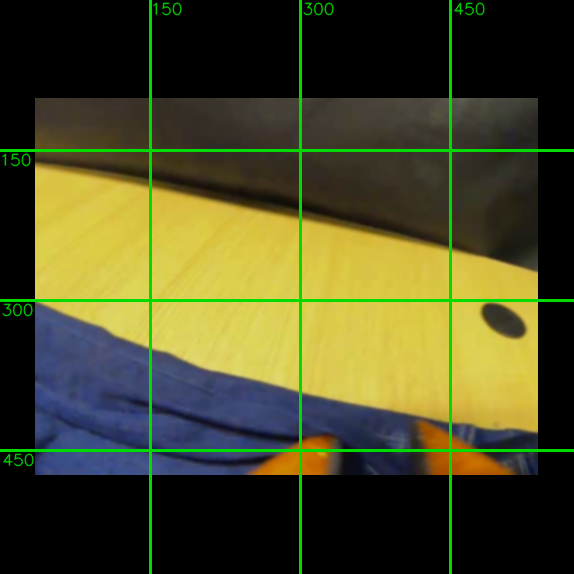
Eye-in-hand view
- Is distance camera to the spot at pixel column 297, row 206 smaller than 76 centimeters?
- Yes.
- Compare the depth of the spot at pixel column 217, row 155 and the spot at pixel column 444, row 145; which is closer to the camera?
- The spot at pixel column 444, row 145 is closer to the camera.
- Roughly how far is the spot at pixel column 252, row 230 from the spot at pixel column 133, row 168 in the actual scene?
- Somewhere around 22.1 centimeters.
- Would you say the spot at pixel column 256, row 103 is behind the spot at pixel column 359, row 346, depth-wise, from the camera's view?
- Yes.
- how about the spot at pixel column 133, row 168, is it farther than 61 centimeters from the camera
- No.
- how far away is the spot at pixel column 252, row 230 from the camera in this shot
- The depth is 36.9 centimeters.
